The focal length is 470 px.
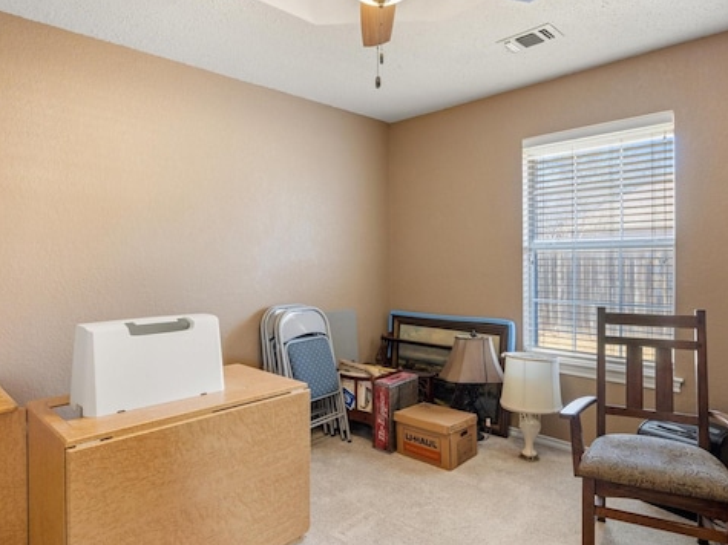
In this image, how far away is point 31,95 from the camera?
7.54 ft

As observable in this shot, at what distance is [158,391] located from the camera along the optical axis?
1.81 meters

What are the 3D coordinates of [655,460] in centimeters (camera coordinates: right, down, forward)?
(114, 73, 184)

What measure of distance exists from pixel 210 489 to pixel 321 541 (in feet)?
2.20

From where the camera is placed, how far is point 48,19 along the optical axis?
7.47 feet

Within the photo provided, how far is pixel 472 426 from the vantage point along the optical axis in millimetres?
2994

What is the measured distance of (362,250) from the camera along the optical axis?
155 inches

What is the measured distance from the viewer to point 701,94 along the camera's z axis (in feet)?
8.22

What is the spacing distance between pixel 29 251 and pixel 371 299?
2.45 m

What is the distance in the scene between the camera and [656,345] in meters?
2.12

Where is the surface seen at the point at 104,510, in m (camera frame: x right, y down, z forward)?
(-0.84, 0.77, 1.54)

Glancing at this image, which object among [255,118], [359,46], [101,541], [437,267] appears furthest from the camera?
[437,267]

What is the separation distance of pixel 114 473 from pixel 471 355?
6.99 feet

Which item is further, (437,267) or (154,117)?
(437,267)

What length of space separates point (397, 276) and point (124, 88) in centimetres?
247

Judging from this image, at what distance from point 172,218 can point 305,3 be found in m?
1.43

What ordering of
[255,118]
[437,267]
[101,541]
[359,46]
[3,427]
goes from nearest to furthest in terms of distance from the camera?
[101,541], [3,427], [359,46], [255,118], [437,267]

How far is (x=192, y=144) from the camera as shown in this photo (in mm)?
2889

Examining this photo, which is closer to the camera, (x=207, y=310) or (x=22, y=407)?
(x=22, y=407)

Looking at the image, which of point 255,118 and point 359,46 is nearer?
point 359,46

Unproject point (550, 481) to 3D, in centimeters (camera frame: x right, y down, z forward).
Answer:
(107, 119, 268)

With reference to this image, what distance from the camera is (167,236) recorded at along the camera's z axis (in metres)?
2.79

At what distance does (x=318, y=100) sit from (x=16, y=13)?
72.9 inches
